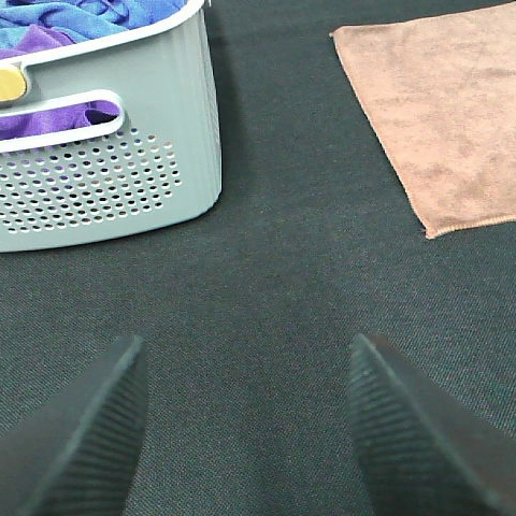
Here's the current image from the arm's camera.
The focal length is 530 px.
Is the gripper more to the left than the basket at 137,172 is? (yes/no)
No.
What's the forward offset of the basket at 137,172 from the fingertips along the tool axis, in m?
0.30 m.
